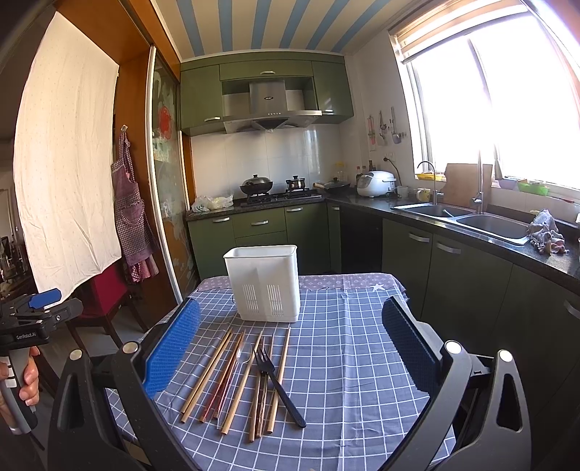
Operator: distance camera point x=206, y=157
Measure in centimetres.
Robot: 221.1 cm
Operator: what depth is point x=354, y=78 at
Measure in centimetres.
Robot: 184.9 cm
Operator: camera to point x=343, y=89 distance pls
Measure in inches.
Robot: 76.0 in
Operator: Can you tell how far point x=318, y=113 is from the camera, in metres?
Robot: 1.855 m
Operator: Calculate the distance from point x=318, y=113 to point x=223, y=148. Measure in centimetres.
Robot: 108.1 cm
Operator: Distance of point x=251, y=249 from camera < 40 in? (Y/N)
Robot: Y
